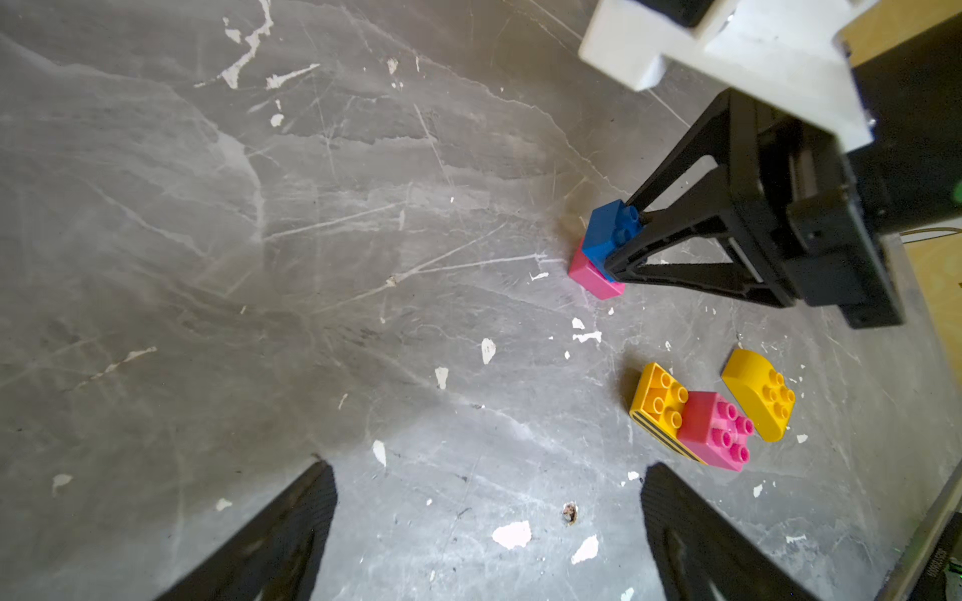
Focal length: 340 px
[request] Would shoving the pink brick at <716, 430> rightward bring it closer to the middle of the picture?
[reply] no
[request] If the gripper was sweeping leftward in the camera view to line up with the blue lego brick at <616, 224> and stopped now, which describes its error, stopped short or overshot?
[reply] overshot
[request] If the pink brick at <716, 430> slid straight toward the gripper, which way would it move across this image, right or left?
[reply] left
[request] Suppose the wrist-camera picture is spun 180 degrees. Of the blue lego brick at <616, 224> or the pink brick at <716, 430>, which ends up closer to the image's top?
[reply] the pink brick
